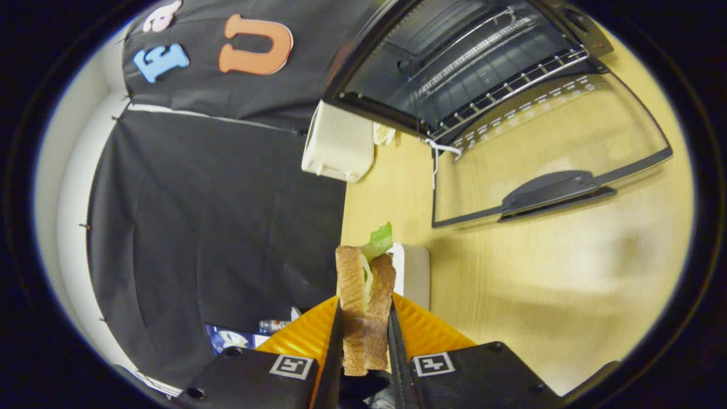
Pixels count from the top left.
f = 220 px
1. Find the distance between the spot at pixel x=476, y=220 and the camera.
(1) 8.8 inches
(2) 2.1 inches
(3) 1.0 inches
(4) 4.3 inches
(1)
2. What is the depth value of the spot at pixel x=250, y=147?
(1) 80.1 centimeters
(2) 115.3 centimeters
(1)
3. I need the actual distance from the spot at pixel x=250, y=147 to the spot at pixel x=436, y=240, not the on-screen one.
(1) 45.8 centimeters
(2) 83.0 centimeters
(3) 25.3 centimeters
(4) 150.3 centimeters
(2)
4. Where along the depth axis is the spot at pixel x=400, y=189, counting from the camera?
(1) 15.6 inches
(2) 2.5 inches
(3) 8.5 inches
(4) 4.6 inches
(1)
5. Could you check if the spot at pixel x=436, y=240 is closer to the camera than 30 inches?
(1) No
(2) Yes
(2)
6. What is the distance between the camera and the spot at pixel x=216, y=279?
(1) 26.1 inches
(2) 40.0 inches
(1)
